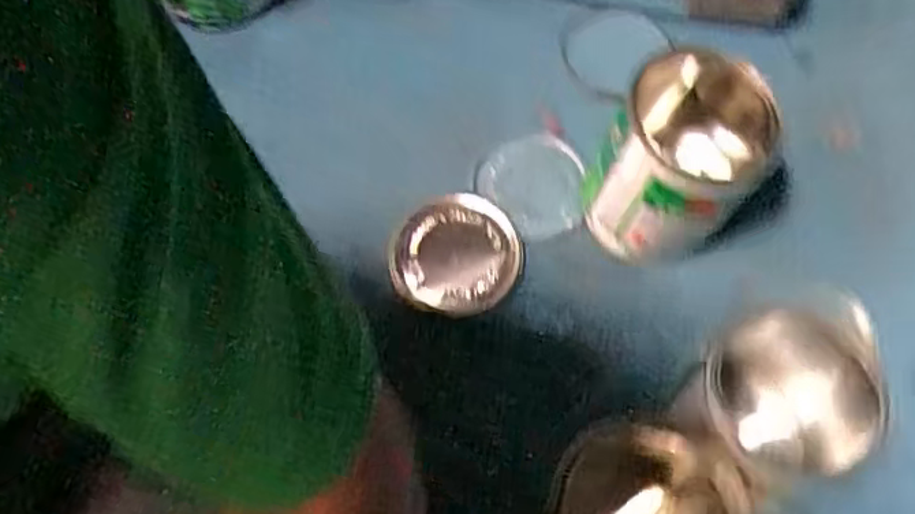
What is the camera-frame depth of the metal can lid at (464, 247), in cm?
97.8
